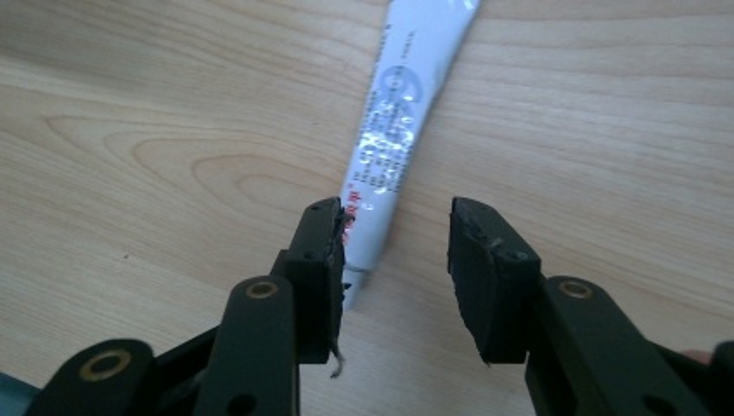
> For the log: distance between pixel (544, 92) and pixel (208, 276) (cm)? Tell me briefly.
Roughly 15.2 cm in a straight line.
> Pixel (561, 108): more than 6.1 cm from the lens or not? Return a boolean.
True
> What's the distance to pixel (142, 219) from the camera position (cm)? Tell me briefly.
Estimated at 16.5 cm.
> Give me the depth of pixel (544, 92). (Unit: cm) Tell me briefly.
13.5 cm or so.
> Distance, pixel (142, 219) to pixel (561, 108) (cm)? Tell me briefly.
Around 17.6 cm.
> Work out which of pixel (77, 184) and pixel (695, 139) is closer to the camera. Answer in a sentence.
Pixel (695, 139) is nearer.
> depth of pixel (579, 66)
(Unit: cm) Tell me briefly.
Estimated at 13.2 cm.
